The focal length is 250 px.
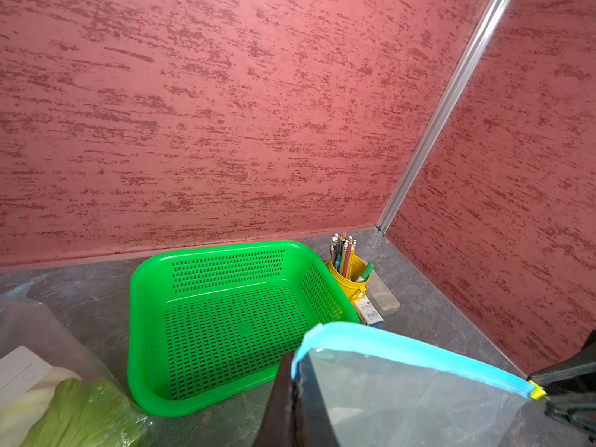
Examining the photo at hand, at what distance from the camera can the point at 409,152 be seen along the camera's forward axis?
87.0cm

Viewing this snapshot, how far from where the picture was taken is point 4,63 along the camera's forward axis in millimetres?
338

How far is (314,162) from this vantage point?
0.690 metres

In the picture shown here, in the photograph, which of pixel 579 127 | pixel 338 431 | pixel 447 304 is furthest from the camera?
pixel 447 304

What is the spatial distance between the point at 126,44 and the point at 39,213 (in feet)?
1.094

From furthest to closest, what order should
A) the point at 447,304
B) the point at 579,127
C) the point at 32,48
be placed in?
the point at 447,304 → the point at 579,127 → the point at 32,48

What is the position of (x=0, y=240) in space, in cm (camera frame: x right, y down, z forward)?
(-55.1, 2.9, 45.8)

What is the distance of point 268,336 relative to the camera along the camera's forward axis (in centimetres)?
50.4

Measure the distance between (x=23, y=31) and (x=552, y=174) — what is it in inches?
40.95

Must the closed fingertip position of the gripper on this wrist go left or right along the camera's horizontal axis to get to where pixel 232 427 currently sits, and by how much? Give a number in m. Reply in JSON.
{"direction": "left", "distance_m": 0.098}

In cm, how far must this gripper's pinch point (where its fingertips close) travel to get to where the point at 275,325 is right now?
45.8

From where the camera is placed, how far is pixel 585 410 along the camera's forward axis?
0.191 m

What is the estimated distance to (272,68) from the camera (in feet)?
1.639

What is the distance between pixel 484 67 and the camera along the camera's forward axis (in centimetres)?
72.1

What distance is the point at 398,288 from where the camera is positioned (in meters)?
0.745

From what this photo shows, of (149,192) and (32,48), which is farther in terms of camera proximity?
(149,192)

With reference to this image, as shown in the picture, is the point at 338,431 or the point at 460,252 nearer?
the point at 338,431

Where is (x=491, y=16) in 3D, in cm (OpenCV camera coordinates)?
(52.3, -52.3, 68.0)

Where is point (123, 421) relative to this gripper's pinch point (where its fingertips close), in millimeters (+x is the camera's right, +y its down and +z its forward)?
(-192, 155, 180)

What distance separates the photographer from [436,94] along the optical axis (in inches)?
30.50

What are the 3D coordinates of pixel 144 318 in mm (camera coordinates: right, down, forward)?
(-236, 137, 383)

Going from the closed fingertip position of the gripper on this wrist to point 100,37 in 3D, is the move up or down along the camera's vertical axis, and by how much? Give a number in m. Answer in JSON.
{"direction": "up", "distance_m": 0.307}

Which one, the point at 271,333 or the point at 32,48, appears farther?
the point at 271,333

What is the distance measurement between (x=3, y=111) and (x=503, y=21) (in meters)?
1.097

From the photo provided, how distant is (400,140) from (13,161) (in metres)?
0.909

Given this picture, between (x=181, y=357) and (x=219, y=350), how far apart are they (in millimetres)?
63

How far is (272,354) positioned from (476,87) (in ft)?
2.880
